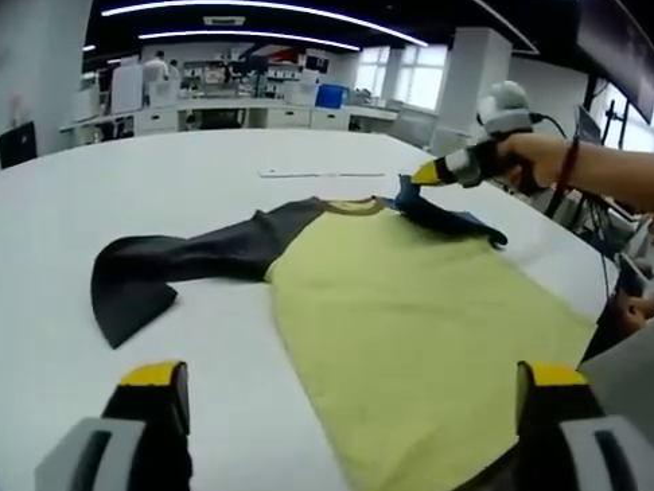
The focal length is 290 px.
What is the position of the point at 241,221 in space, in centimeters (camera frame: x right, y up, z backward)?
(-12.5, 3.5, -40.1)

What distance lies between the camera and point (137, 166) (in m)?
0.589

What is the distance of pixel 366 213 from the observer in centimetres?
46.8

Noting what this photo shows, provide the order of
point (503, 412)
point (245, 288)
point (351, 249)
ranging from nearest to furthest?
point (503, 412)
point (245, 288)
point (351, 249)

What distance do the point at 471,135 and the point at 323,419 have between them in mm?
4539

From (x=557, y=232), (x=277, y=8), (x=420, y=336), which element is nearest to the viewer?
(x=420, y=336)

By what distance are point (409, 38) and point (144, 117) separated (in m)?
5.499

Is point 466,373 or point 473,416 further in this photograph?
point 466,373

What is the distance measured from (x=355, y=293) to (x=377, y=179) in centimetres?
43.3

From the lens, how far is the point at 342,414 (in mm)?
177

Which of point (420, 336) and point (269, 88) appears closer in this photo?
point (420, 336)

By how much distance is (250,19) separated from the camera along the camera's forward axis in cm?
474.0

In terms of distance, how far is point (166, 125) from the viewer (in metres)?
1.903

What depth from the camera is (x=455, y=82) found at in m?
3.783

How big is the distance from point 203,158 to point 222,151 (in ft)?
0.280

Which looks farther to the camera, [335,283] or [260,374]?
[335,283]

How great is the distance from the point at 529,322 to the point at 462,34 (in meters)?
5.212

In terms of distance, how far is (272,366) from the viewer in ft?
0.684

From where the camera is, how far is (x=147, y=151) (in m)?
0.709

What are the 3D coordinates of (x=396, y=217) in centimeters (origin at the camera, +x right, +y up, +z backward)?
(11.8, 4.9, -47.5)

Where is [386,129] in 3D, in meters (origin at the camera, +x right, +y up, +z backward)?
(0.713, 1.418, -3.219)

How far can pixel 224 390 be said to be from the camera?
0.597 ft

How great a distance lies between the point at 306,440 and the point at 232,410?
0.183ft
